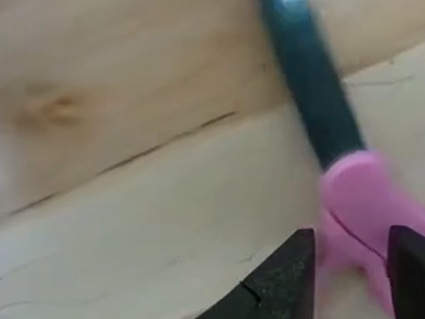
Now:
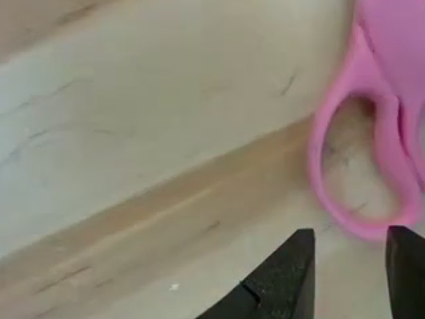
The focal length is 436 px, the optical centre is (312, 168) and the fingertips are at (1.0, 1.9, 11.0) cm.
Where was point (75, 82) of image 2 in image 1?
[32, 262]
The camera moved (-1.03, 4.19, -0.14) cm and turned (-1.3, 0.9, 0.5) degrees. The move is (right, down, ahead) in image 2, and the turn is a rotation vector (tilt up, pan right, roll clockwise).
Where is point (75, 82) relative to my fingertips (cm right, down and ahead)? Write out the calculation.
In image 1: (32, 262)
Lens distortion: small
With the camera's turn undone = (32, 262) rotated by (1.3, -0.9, -0.5) degrees = (24, 255)
Shift in y = 255 - 82 = 173 px
Pixels from centre = 255 - 168 = 87 px
Depth = (focal length * move down - pixels from centre * move ahead) / shift = (436 * 4.19 - 87 * (-0.14)) / 173 = (1826.84 - (-12.18)) / 173 = 1839.02 / 173 = 10.6 cm
Right of the camera = (x - centre x) * depth / focal length = (75 - 312) * 10.6 / 436 = -5.8 cm
Down from the camera = (y - centre y) * depth / focal length = (82 - 168) * 10.6 / 436 = -2.1 cm
From the fingertips = (right, down, depth) - fingertips = (-5.8, -2.1, 10.6) - (1.0, 1.9, 11.0) = (-6.8, -4.0, -0.4) cm
Between the fingers? no
